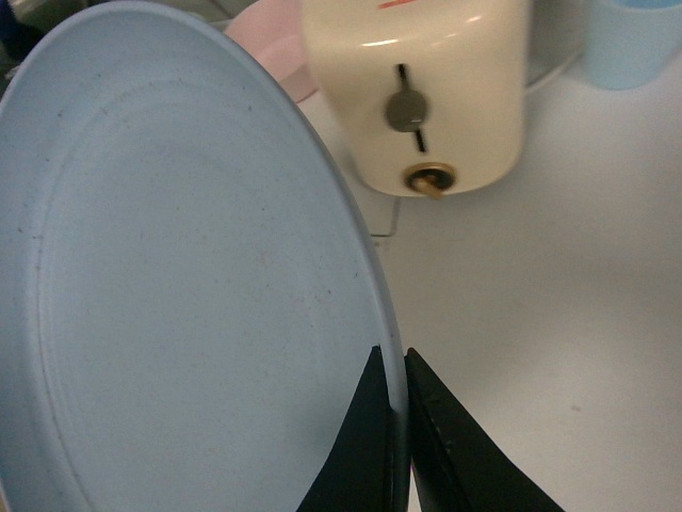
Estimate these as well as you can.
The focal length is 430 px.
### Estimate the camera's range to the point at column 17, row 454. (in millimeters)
It's 189 millimeters away.

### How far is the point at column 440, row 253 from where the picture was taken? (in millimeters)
Maybe 323 millimeters.

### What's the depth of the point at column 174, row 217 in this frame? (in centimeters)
About 14.3 centimeters from the camera.

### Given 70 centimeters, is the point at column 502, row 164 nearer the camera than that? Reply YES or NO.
YES

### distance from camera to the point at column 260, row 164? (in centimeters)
The camera is 12.0 centimeters from the point at column 260, row 164.

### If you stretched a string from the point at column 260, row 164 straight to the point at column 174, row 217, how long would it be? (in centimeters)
The distance is about 4.3 centimeters.

